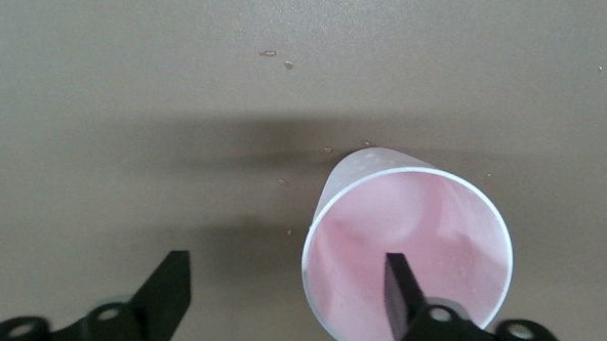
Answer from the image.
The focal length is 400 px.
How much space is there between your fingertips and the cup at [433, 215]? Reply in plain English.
The cup at [433, 215] is 3.5 inches away.
